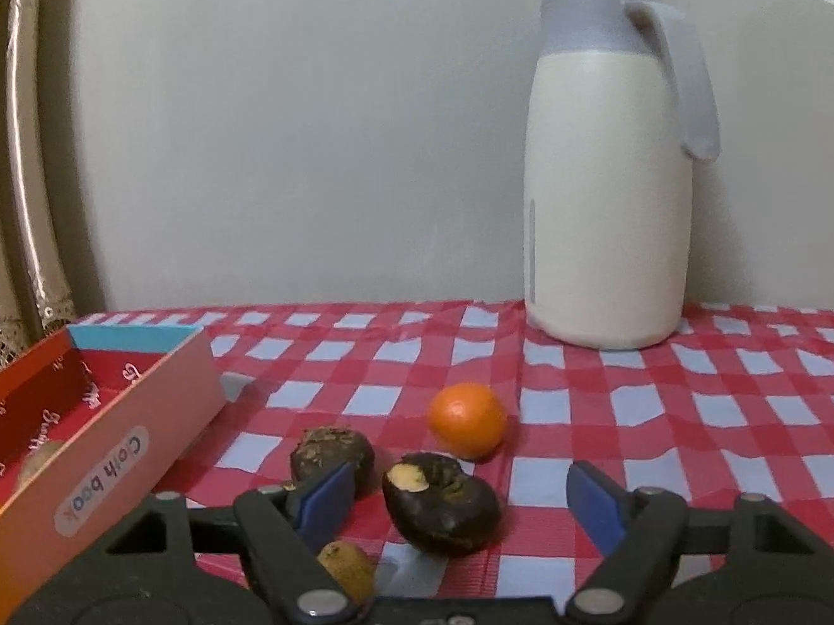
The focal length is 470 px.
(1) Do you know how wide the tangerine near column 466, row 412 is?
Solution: 3.5 cm
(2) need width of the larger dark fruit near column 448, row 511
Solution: 4.9 cm
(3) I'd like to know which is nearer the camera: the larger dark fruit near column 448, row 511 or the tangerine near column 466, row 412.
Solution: the larger dark fruit
